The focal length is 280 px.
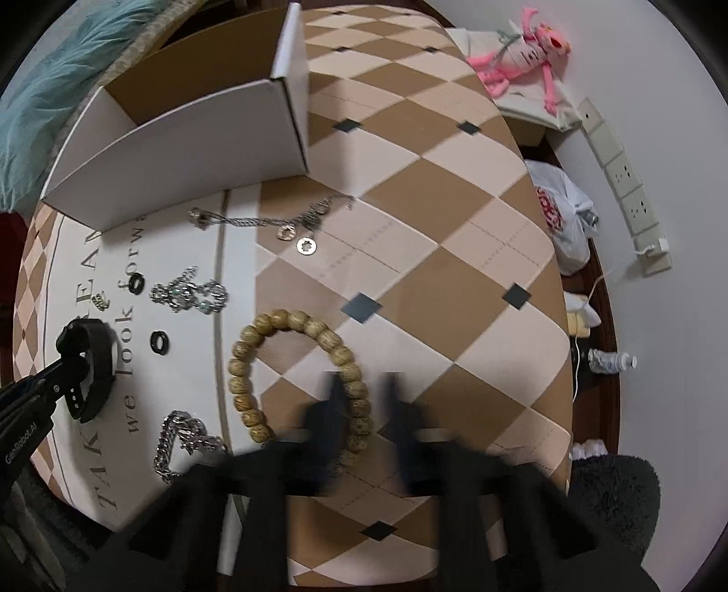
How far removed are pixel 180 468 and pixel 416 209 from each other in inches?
7.96

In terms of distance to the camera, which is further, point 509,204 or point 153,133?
point 509,204

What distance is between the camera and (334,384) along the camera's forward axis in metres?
0.11

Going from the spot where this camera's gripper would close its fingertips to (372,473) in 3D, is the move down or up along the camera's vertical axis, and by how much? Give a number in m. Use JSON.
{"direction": "down", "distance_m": 0.045}

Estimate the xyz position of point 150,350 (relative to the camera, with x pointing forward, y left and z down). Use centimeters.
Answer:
(13.1, 12.6, 2.4)

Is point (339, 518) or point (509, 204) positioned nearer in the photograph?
point (339, 518)

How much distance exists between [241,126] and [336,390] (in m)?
0.12

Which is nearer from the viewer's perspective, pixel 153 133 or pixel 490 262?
pixel 153 133

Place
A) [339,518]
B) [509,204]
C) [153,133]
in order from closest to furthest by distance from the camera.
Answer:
[153,133] < [339,518] < [509,204]

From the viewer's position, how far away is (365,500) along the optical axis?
120 mm

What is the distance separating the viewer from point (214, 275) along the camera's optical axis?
0.453ft

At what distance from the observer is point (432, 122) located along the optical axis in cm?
15.5

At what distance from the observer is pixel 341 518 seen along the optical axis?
118 millimetres

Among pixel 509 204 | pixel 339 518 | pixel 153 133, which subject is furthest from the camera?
pixel 509 204

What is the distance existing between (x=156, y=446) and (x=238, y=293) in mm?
111

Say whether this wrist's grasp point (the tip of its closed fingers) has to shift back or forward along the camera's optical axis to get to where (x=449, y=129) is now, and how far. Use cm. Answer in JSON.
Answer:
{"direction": "forward", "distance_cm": 2.5}

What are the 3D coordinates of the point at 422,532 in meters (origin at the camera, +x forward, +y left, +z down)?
(0.116, -0.033, 0.122)

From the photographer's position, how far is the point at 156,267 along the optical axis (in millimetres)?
139

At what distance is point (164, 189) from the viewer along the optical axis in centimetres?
12.8

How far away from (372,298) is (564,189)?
0.61 meters

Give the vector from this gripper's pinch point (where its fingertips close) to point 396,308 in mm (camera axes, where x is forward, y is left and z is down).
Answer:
(6, -16, -37)

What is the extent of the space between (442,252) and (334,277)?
5.7 centimetres

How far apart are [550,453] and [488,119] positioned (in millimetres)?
228

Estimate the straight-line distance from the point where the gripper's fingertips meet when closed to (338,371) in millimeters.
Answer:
14

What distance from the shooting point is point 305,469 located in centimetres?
7.0

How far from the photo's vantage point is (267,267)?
0.14 m

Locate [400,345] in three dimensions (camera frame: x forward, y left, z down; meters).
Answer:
(0.132, -0.018, 0.017)
